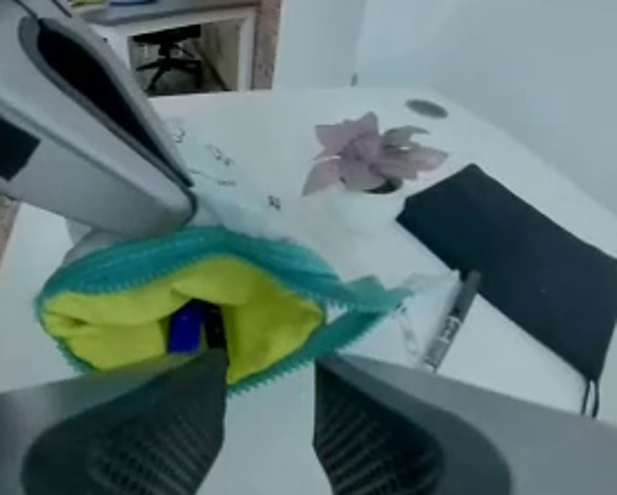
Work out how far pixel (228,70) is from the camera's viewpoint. roughly 196.6 centimetres
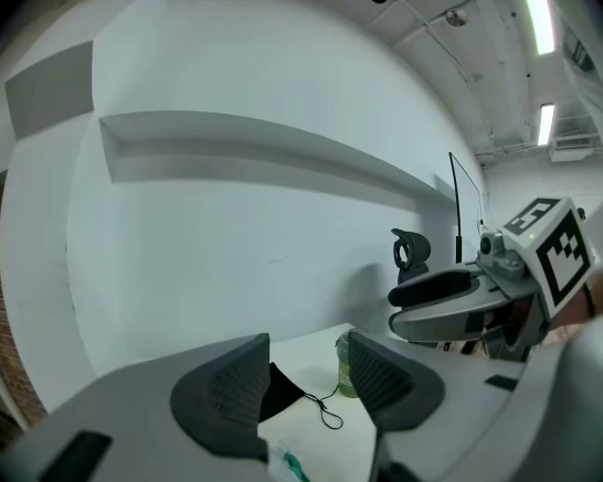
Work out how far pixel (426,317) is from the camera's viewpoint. roughly 10.5 centimetres
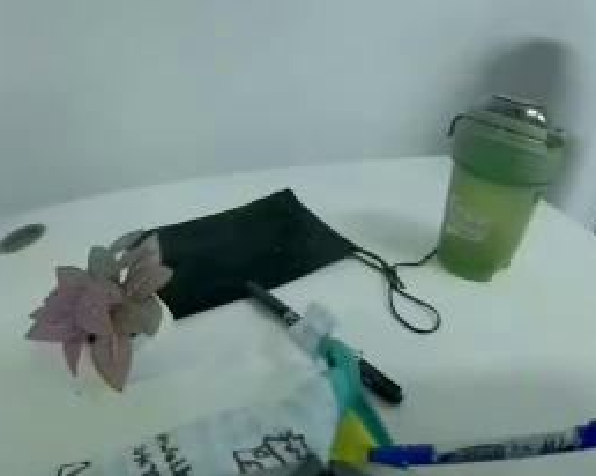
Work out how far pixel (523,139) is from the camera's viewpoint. roughly 22.4 centimetres
